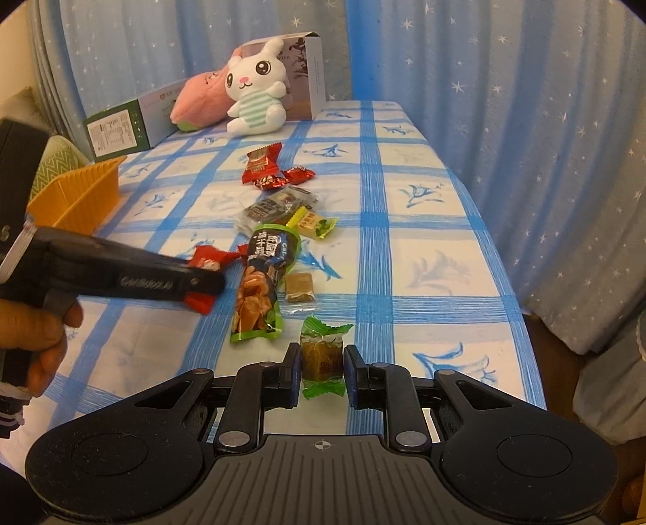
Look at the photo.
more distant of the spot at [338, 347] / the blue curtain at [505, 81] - the blue curtain at [505, 81]
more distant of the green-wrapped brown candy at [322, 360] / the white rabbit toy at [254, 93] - the white rabbit toy
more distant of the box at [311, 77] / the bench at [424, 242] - the box
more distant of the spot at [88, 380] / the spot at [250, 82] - the spot at [250, 82]
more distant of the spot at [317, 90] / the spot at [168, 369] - the spot at [317, 90]
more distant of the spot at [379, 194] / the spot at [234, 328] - the spot at [379, 194]
